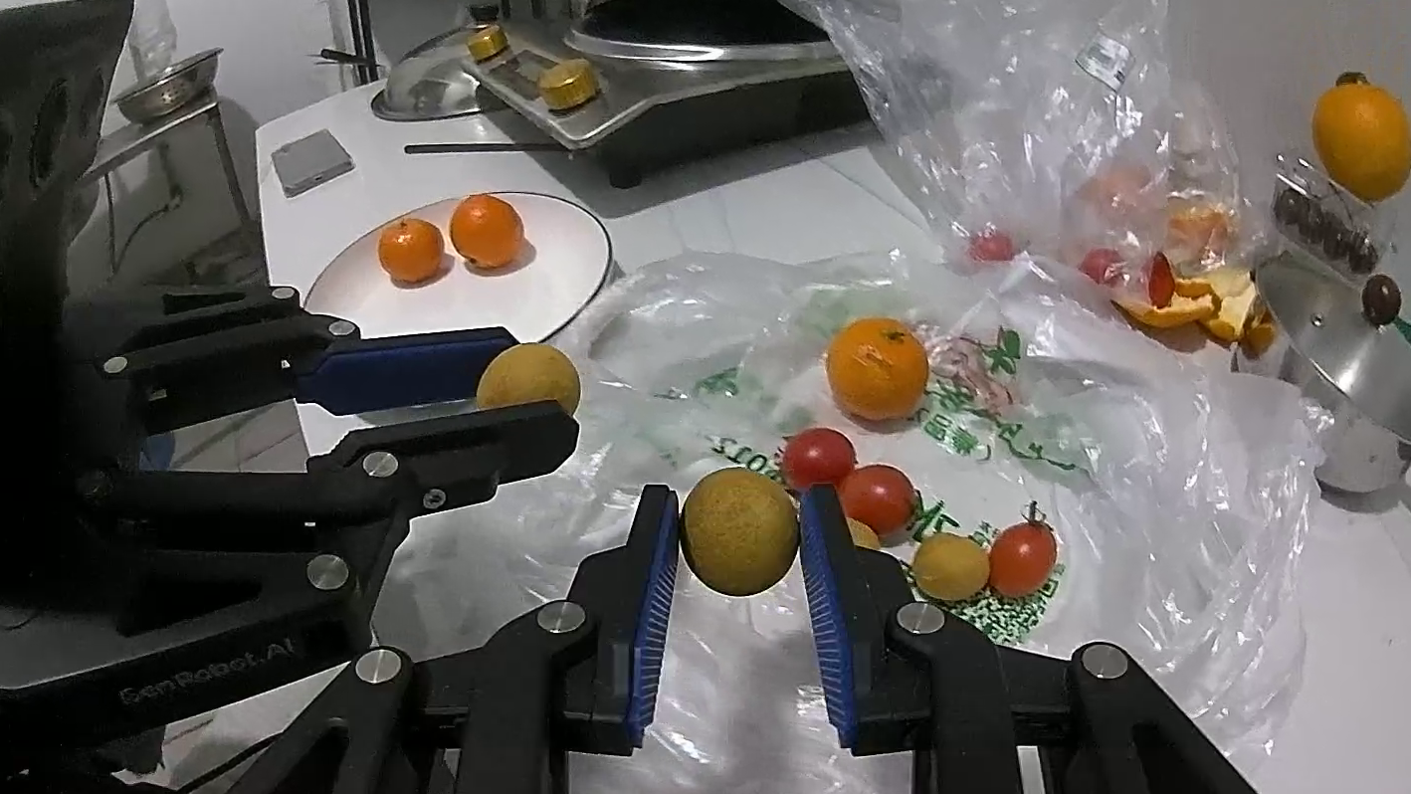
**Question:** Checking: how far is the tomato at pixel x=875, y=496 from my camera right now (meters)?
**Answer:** Looking through the camera, the tomato at pixel x=875, y=496 is about 0.210 meters away.

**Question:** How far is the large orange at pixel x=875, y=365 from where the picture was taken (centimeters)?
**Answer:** The z-distance from the camera to the large orange at pixel x=875, y=365 is 24.8 centimeters.

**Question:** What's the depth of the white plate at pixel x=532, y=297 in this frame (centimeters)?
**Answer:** The white plate at pixel x=532, y=297 sits 32.2 centimeters from the camera.

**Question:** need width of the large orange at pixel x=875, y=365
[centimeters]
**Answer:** A gripper closing on the large orange at pixel x=875, y=365 needs an opening of about 4.4 centimeters.

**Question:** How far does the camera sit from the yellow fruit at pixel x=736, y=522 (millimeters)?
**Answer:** The yellow fruit at pixel x=736, y=522 is at a depth of 115 millimeters.

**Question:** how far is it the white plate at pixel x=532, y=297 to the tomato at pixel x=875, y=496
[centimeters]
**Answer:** The straight-line distance between the white plate at pixel x=532, y=297 and the tomato at pixel x=875, y=496 is 21.0 centimeters.

